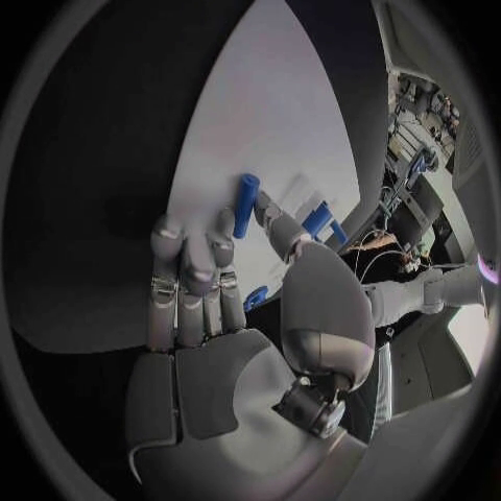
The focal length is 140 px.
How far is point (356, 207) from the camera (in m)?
0.32
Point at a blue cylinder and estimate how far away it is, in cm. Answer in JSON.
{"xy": [249, 185], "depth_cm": 10.4}
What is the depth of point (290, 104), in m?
0.08
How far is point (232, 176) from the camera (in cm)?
10.5
